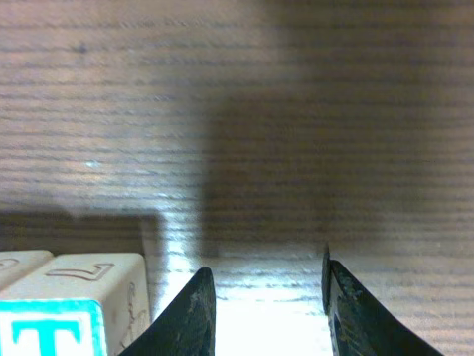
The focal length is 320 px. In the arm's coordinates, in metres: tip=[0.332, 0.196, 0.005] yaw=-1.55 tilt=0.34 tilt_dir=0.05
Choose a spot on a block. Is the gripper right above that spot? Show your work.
Block: at (72, 311)
Where the gripper would land: (262, 274)
Error right in the picture ≈ -0.047 m
Error up in the picture ≈ 0.002 m
Picture right, in the arm's axes = (cos(yaw), sin(yaw)) = (cos(-1.55), sin(-1.55)) = (0.021, -1.000)
Picture up, in the arm's axes = (-sin(yaw), cos(yaw)) = (1.000, 0.021)
Move = error right * picture right + error up * picture up = -0.047 * (0.021, -1.000) + 0.002 * (1.000, 0.021) = (0.001, 0.047) m
Goal = tip + move = (0.332, 0.196) + (0.001, 0.047) = (0.333, 0.243) m
Length of the move = sqrt(0.001^2 + 0.047^2) = 0.047 m
Lined up (within 0.02 m)? 0.047 >= 0.02, so no
